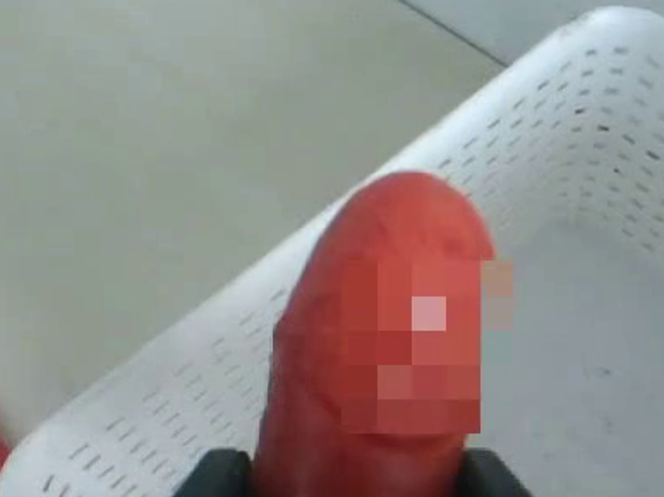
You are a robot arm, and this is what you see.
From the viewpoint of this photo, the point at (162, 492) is 0.24 meters away.
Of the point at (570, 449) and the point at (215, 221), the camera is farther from the point at (215, 221).
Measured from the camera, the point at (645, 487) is 0.25 meters away.
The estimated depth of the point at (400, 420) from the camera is 0.09 meters.
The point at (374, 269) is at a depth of 0.09 meters.
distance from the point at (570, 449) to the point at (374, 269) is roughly 0.19 meters
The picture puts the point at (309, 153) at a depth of 0.34 meters.
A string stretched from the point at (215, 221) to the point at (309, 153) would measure 0.05 meters.
